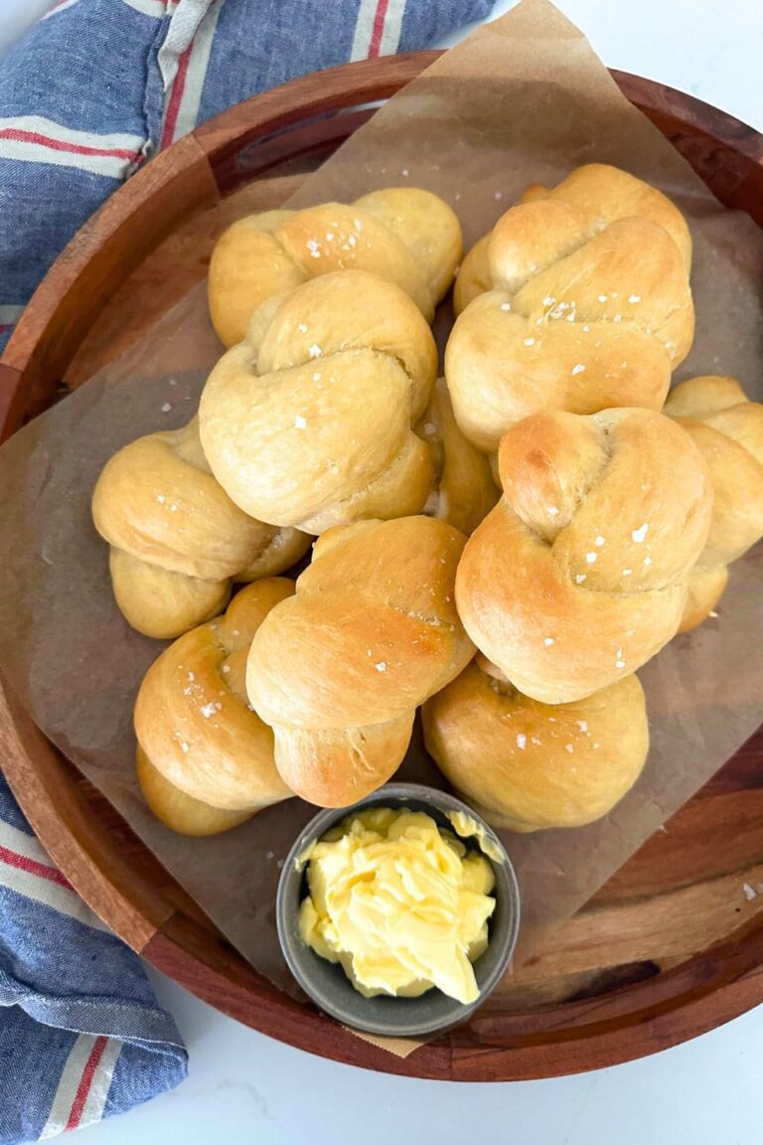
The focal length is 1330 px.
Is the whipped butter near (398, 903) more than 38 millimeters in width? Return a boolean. True
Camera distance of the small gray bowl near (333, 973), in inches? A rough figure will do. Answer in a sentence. In this image, the depth of the small gray bowl near (333, 973) is roughly 16 inches.
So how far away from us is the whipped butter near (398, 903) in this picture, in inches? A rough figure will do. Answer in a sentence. Measured from the camera, the whipped butter near (398, 903) is 16 inches away.
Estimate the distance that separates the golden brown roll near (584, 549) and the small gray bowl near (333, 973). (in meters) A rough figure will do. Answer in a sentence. The golden brown roll near (584, 549) and the small gray bowl near (333, 973) sit about 0.16 meters from each other.
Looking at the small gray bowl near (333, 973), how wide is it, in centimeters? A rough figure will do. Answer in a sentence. The small gray bowl near (333, 973) is approximately 7 centimeters in width.
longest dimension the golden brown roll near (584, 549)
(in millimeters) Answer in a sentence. End to end, the golden brown roll near (584, 549) spans about 86 millimeters.
